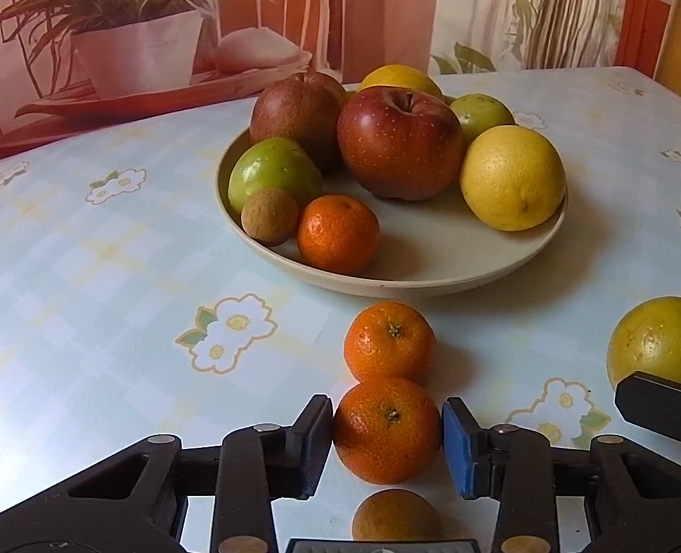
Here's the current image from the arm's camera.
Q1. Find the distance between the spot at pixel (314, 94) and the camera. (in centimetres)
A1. About 25.3 cm.

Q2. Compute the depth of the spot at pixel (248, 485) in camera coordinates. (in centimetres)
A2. About 7.8 cm.

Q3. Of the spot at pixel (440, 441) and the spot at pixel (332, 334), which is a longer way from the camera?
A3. The spot at pixel (332, 334).

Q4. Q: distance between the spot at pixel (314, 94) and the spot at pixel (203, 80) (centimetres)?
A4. About 27.4 cm.

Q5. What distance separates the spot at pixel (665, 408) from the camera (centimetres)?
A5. About 12.8 cm.

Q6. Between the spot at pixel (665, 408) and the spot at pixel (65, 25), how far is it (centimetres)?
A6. About 55.7 cm.

